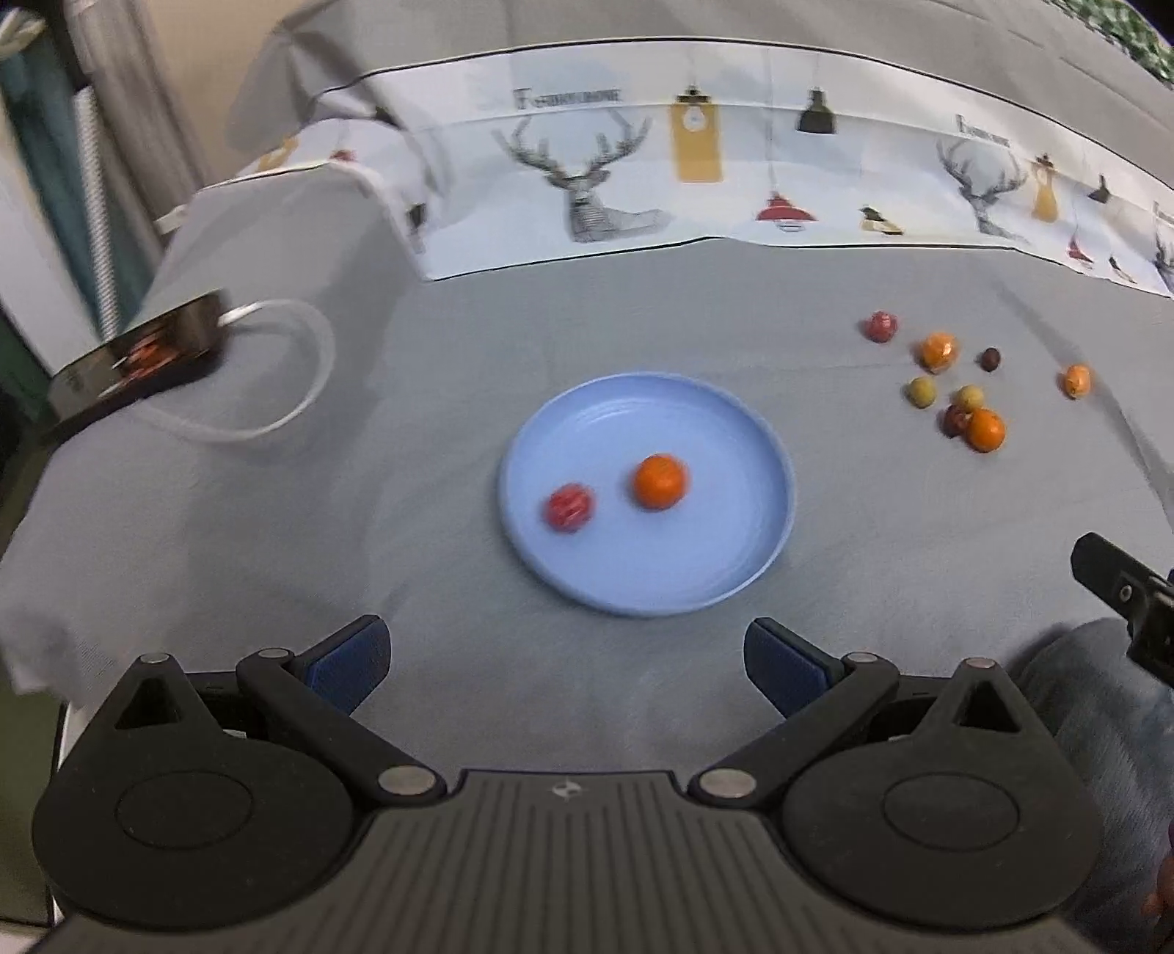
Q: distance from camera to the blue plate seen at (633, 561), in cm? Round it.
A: 35 cm
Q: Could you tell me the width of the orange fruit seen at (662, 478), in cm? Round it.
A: 4 cm
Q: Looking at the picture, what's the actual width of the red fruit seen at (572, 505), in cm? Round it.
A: 3 cm
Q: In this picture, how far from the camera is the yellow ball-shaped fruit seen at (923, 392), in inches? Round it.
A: 16 in
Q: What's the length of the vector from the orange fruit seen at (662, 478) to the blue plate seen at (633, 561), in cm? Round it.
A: 6 cm
